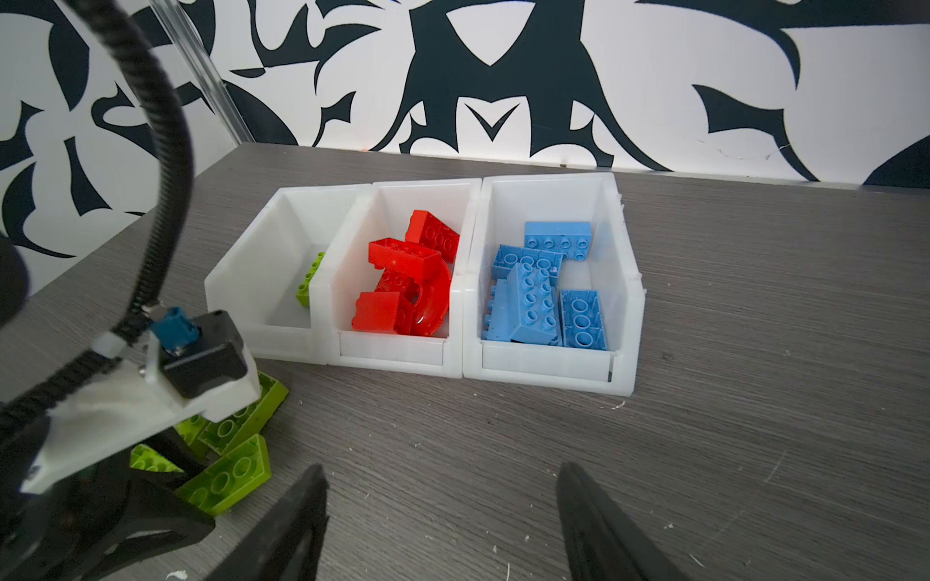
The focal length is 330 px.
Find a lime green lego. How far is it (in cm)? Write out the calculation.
Pixel: (240, 470)
Opposite edges: (216, 462), (242, 497)
Size in pixels = √((242 - 216)² + (497 - 462)²) = 44 px
Physical size ≈ 3.2 cm
Distance from the camera = focal length · physical size / size in pixels = 330 · 3.2 / 44 = 24.0 cm
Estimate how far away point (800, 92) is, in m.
0.348
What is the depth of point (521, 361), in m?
0.241
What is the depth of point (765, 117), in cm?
37.3
